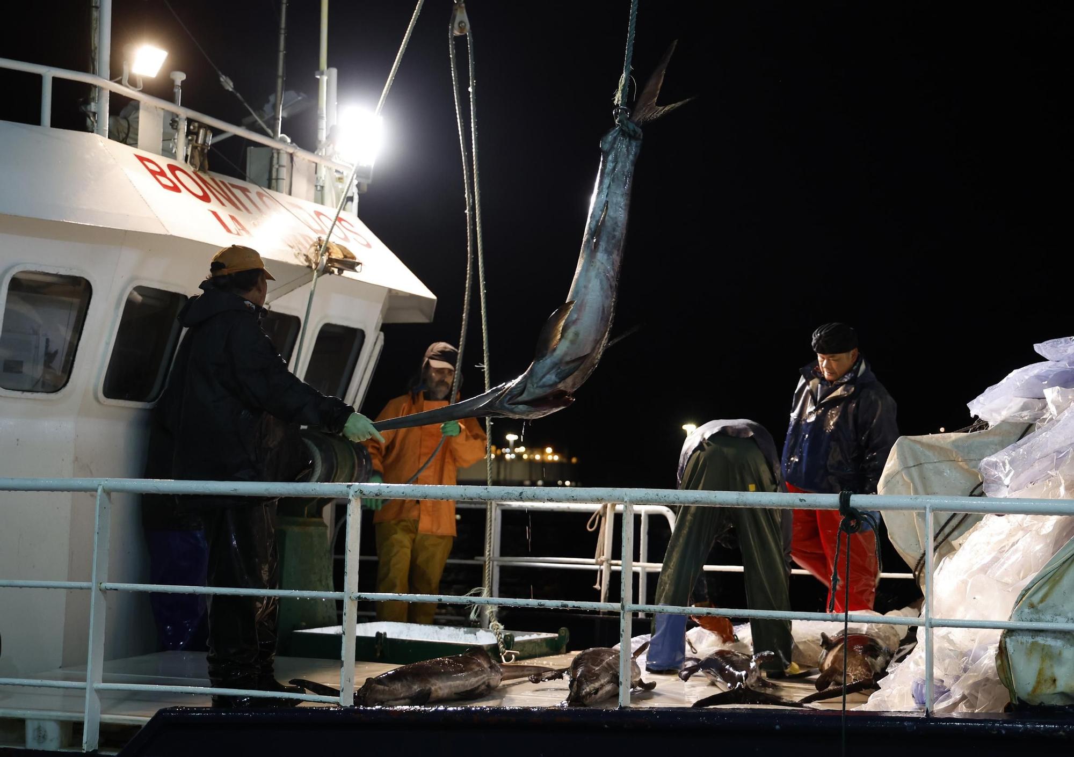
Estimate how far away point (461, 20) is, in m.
5.01
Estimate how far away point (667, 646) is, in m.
5.27
